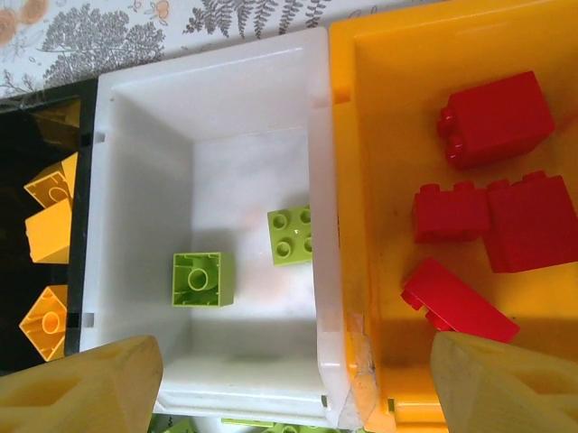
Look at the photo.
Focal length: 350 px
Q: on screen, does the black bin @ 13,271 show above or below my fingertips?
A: above
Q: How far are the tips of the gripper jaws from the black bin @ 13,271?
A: approximately 0.243 m
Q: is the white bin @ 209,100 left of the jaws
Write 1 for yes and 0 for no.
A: 1
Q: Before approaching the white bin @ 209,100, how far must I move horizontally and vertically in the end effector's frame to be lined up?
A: 0.044 m left / 0.048 m up
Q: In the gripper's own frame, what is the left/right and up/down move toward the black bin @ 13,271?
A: 0.192 m left / 0.065 m down
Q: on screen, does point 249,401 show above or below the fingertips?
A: below
